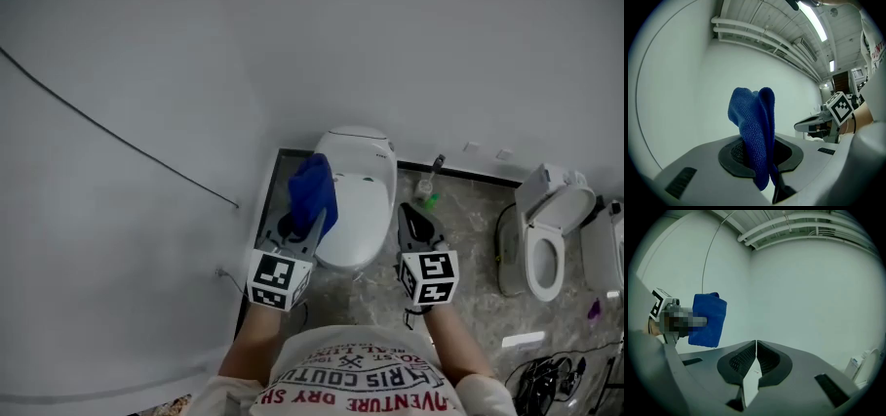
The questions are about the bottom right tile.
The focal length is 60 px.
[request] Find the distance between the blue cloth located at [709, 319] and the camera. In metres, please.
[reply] 0.145 metres
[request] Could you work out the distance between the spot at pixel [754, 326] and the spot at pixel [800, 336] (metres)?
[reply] 0.749 metres
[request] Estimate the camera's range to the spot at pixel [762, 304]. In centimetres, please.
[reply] 101.7 centimetres
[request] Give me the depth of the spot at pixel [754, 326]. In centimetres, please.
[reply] 108.1 centimetres
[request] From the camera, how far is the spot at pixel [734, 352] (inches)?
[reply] 2.5 inches
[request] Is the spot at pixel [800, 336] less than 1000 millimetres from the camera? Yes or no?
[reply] yes
